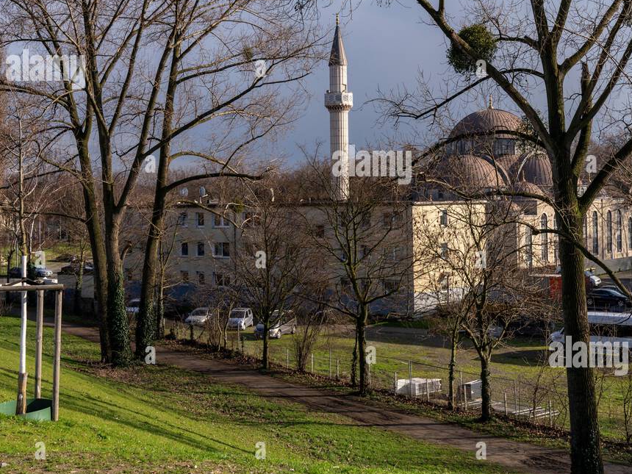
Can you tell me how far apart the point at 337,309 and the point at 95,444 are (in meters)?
14.6

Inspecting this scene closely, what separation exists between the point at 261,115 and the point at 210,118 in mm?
1487

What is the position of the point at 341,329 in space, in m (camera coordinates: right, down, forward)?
(1.38, 4.92, 39.50)

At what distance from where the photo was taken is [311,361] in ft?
87.5

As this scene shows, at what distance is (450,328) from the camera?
22.6m

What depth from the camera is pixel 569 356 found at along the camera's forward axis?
31.6 ft

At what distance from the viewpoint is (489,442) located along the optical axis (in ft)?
61.0

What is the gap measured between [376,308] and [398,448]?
24882 millimetres

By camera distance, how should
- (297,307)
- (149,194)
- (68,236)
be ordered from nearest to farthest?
1. (297,307)
2. (149,194)
3. (68,236)

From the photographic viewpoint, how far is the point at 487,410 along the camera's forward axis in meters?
20.5

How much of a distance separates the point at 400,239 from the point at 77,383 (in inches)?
515

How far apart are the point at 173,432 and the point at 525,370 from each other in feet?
61.1

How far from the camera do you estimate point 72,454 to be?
9018 mm

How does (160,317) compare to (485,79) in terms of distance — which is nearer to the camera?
(485,79)

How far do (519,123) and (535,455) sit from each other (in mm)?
8763

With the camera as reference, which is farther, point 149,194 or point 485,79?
point 149,194

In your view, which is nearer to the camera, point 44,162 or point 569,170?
point 569,170

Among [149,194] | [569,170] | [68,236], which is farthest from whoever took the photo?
[68,236]

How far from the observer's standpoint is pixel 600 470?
386 inches

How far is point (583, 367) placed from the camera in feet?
31.7

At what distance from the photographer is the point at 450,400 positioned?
22.0m

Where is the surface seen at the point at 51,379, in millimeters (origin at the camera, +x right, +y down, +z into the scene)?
(-5863, 3154, 17055)

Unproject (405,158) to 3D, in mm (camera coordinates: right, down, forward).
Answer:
(1338, -1176, 10915)
